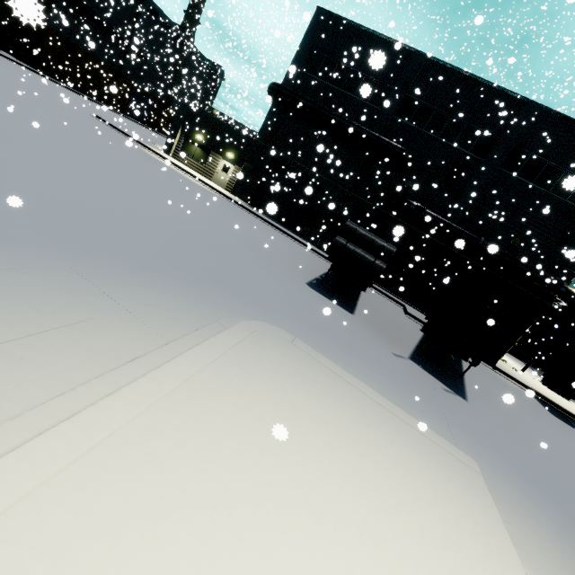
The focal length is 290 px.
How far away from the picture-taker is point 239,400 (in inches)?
151

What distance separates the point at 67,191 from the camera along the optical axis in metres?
7.77

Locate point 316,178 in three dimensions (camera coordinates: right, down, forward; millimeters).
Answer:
(2345, -8768, 23094)

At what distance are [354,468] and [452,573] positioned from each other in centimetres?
137

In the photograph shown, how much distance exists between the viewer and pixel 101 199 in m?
8.59

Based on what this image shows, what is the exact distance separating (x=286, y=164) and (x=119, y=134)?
14113 millimetres

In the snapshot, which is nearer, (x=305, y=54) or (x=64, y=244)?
(x=64, y=244)

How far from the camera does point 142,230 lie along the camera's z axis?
8.09 meters

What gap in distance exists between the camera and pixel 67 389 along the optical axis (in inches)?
121

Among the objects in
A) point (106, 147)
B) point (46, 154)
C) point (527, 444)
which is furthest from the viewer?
point (106, 147)

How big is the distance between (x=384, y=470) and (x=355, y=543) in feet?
4.49

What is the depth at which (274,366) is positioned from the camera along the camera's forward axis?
4980mm

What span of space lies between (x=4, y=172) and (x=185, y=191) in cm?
1018

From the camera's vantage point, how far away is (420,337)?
48.1 ft

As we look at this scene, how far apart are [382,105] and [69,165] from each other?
67.1 feet

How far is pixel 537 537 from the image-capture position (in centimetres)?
503

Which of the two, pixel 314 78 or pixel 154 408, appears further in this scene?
pixel 314 78

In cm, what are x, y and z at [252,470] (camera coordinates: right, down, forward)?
(-37, 193, 304)

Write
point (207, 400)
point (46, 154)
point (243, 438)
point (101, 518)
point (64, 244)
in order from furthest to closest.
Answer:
1. point (46, 154)
2. point (64, 244)
3. point (207, 400)
4. point (243, 438)
5. point (101, 518)

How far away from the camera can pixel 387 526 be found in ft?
10.8

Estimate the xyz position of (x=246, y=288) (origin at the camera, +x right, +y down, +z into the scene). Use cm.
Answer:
(-117, 4, 826)

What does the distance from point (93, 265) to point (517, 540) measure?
8.65 m

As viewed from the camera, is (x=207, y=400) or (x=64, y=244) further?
(x=64, y=244)
